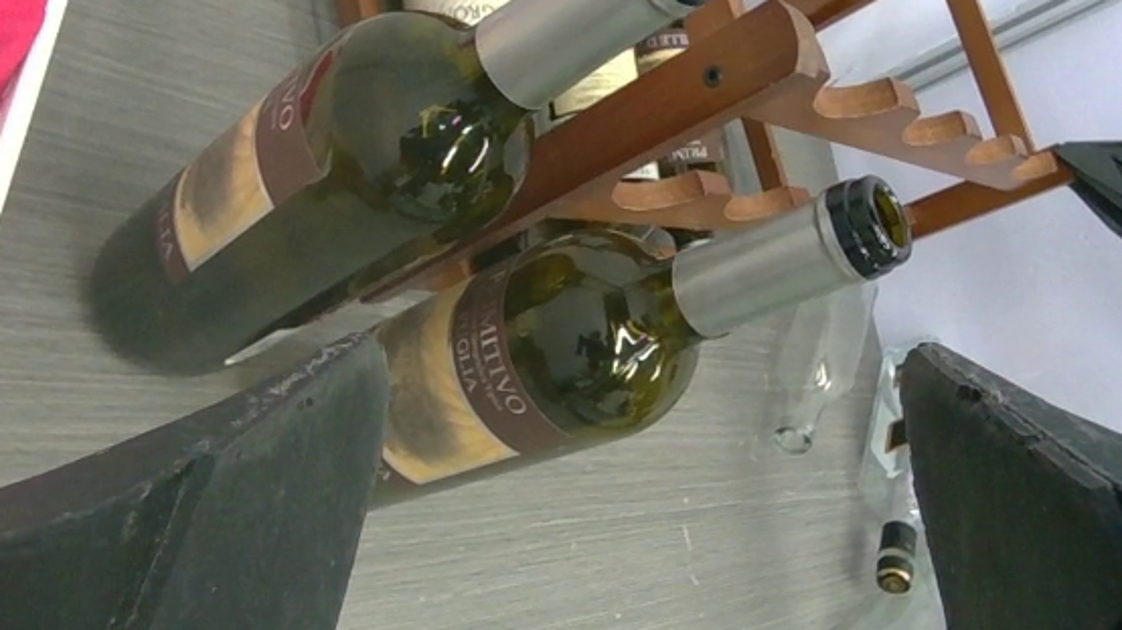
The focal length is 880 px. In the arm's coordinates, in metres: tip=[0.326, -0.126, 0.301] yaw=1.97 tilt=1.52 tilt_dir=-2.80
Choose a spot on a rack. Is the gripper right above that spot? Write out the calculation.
Rack: pixel (750, 63)
Going straight down, the gripper lands at: (38, 618)
Gap right in the image ≈ 0.078 m
Gap up in the image ≈ 0.153 m
Image right, in the arm's axes = (cos(yaw), sin(yaw)) = (cos(1.97), sin(1.97)) = (-0.389, 0.921)
Image up, in the arm's axes = (-sin(yaw), cos(yaw)) = (-0.921, -0.389)
Move = gap right · image right + gap up · image up = 0.078 · (-0.389, 0.921) + 0.153 · (-0.921, -0.389) = (-0.171, 0.012) m
Goal = tip + move = (0.326, -0.126) + (-0.171, 0.012) = (0.155, -0.114) m
Length of the move = √((-0.171)² + 0.012²) = 0.171 m
Lined up (within 0.02 m)? 0.171 ≥ 0.02, so no
